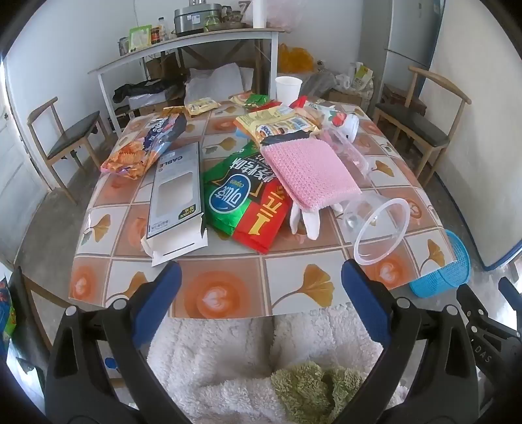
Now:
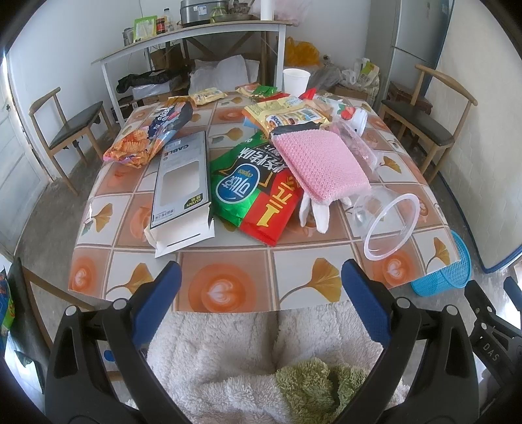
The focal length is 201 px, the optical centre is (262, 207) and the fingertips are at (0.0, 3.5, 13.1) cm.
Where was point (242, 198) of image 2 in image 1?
[234, 208]
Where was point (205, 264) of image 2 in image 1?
[200, 272]
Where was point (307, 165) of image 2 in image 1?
[294, 175]
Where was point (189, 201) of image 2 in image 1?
[183, 211]
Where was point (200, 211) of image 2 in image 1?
[193, 221]
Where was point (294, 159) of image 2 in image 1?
[281, 169]
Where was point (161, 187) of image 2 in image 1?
[156, 198]
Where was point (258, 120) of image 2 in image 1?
[249, 130]
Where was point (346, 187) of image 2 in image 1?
[334, 194]
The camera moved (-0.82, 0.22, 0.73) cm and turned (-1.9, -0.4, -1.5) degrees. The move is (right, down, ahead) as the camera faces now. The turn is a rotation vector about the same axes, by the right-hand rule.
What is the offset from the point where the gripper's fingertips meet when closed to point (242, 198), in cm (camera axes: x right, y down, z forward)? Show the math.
In image 1: (234, 208)
Lens distortion: small
Corrected for the turn = (234, 208) rotated by (1.9, 0.4, 1.5) degrees = (235, 201)
Parallax in x = 235 - 242 = -7 px, too small to triangulate
Depth ≈ 22.2 cm
Right of the camera = (x - centre x) × depth / focal length = (242 - 262) × 22.2 / 201 = -2.2 cm
Down from the camera = (y - centre y) × depth / focal length = (198 - 207) × 22.2 / 201 = -1.0 cm
From the fingertips = (right, down, depth) - fingertips = (-2.2, -1.0, 22.2) - (0.0, 3.5, 13.1) = (-2.2, -4.5, 9.1) cm
Would the fingertips close on that exact spot? no
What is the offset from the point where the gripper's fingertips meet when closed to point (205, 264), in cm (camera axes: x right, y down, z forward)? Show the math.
In image 1: (200, 272)
Lens distortion: small
Corrected for the turn = (200, 272) rotated by (1.9, 0.4, 1.5) degrees = (201, 263)
Parallax in x = 201 - 205 = -4 px, too small to triangulate
Depth ≈ 20.2 cm
Right of the camera ≈ -6.1 cm
Down from the camera ≈ 6.1 cm
From the fingertips = (right, down, depth) - fingertips = (-6.1, 6.1, 20.2) - (0.0, 3.5, 13.1) = (-6.1, 2.6, 7.1) cm
Would the fingertips close on that exact spot? no
